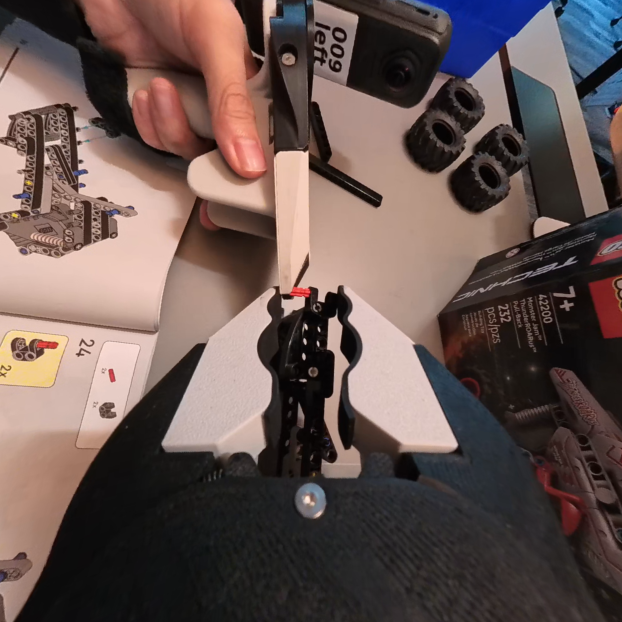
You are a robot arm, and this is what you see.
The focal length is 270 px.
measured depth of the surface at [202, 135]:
6.1 inches
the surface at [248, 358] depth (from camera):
3.4 inches
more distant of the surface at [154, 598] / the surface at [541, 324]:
The surface at [541, 324]
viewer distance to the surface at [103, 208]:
6.2 inches
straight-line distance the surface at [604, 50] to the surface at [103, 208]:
175.0 inches
